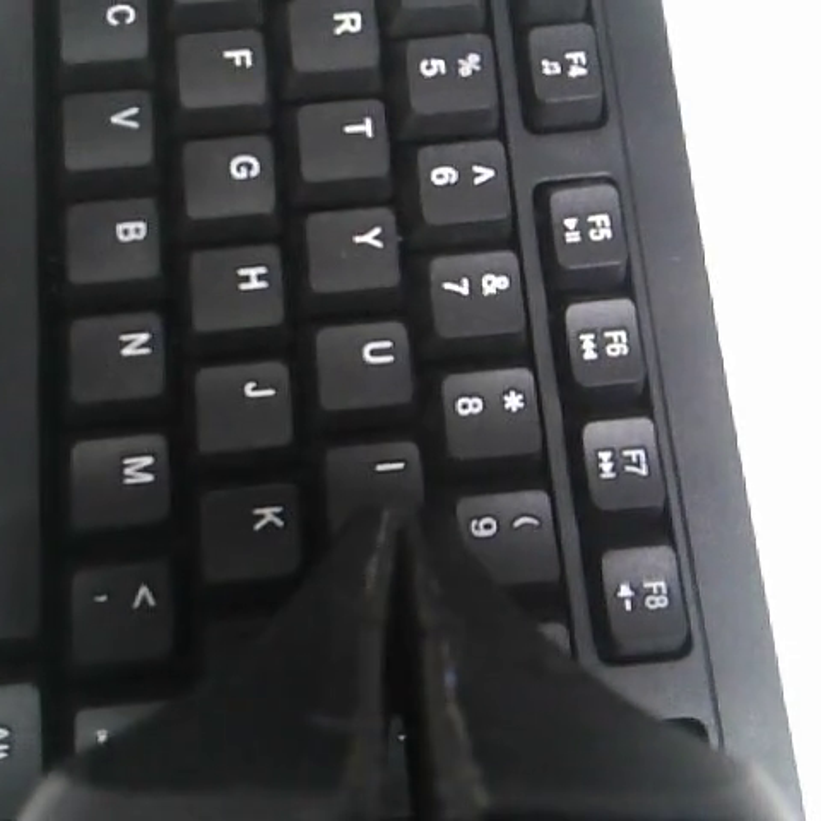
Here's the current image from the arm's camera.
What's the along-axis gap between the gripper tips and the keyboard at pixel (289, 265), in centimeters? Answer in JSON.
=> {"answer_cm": 3.4}
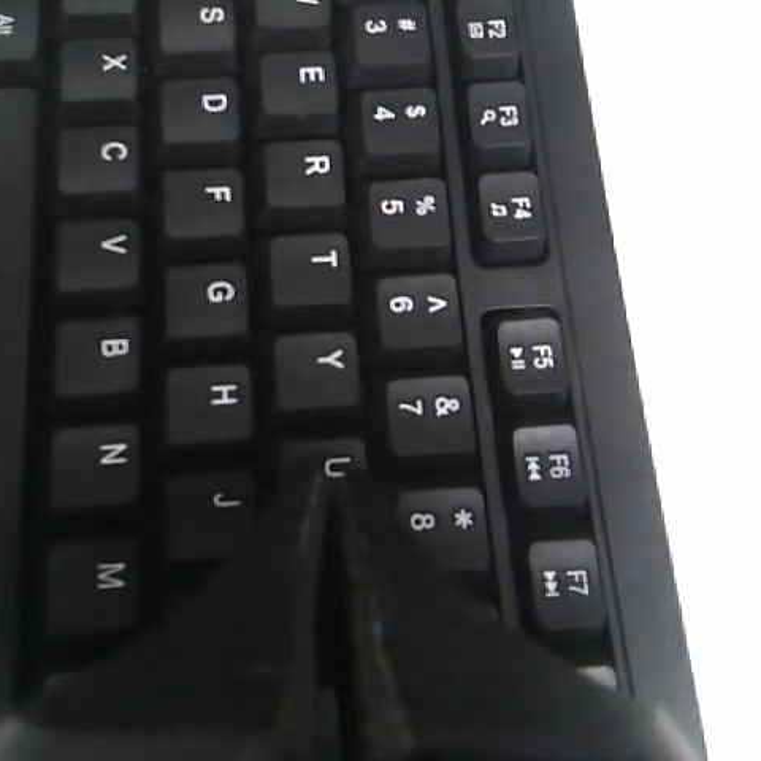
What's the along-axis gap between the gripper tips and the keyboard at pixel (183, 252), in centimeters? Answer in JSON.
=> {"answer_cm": 4.1}
